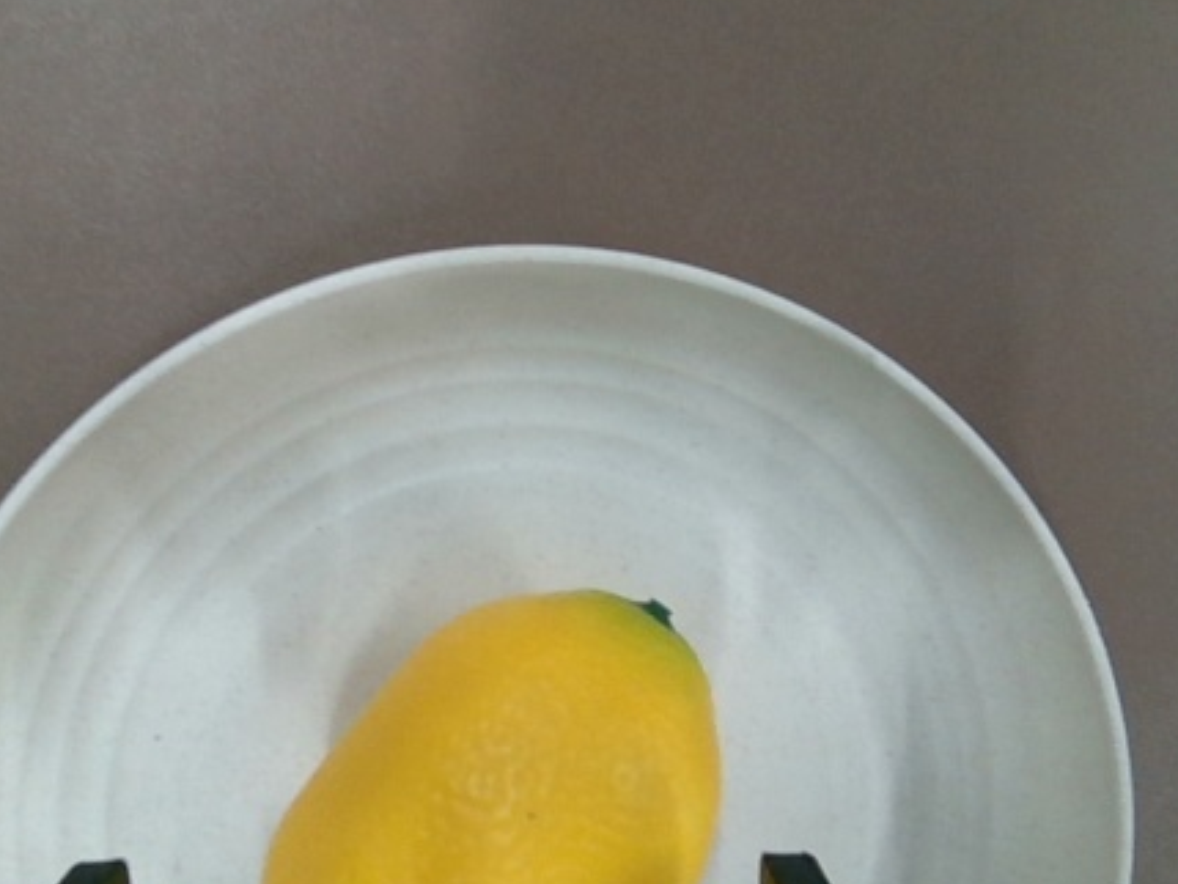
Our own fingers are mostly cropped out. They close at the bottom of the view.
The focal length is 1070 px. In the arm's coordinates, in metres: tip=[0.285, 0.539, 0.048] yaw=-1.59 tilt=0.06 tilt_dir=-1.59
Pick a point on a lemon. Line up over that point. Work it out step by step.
Lemon: at (490, 860)
Spot straight below the gripper: (447, 874)
Offset right in the picture: about 0.006 m
Offset up in the picture: about 0.007 m
Picture right, in the arm's axes = (cos(yaw), sin(yaw)) = (cos(-1.59), sin(-1.59)) = (-0.019, -1.000)
Picture up, in the arm's axes = (-sin(yaw), cos(yaw)) = (1.000, -0.019)
Move = offset right * picture right + offset up * picture up = 0.006 * (-0.019, -1.000) + 0.007 * (1.000, -0.019) = (0.007, -0.006) m
Goal = tip + move = (0.285, 0.539) + (0.007, -0.006) = (0.292, 0.533) m
Length of the move = sqrt(0.007^2 + (-0.006)^2) = 0.009 m
Lined up before moving (within 0.02 m)? 0.009 < 0.02, so yes
